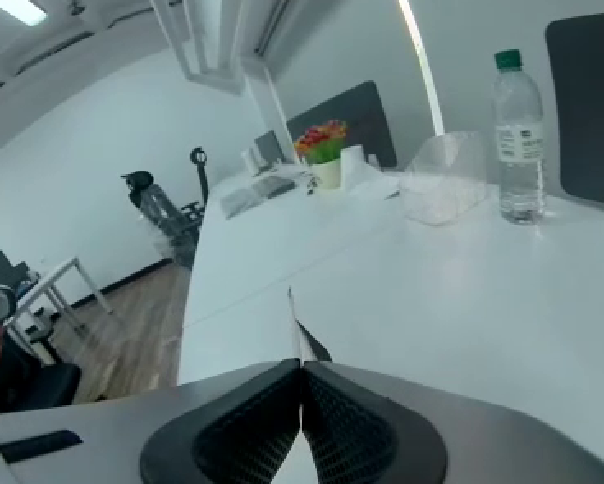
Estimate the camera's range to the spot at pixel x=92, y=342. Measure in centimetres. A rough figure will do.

190

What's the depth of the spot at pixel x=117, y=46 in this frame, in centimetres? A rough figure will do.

207

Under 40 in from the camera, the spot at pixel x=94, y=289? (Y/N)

N.

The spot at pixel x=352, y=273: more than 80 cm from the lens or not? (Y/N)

N.

